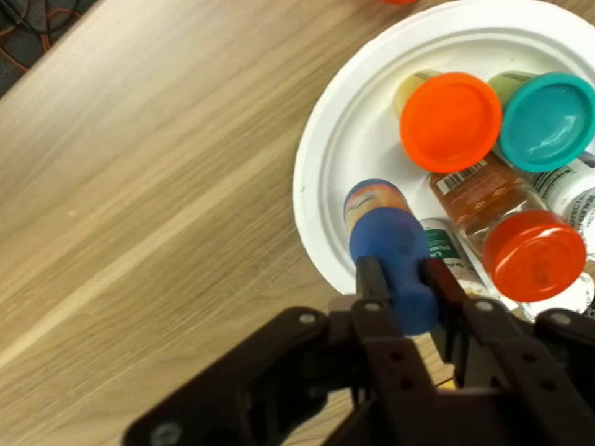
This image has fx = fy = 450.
i need the depth for the surface at (251, 168)
Tell me briefly.
Depth: 11.8 in.

Nearer to camera: the surface at (266, 314), or the surface at (271, 426)? Tell me briefly.
the surface at (271, 426)

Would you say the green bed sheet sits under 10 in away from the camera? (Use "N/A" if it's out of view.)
N/A

More than 3 in between the camera and the slim blue bottle? (Use "N/A" if it's out of view.)
Yes.

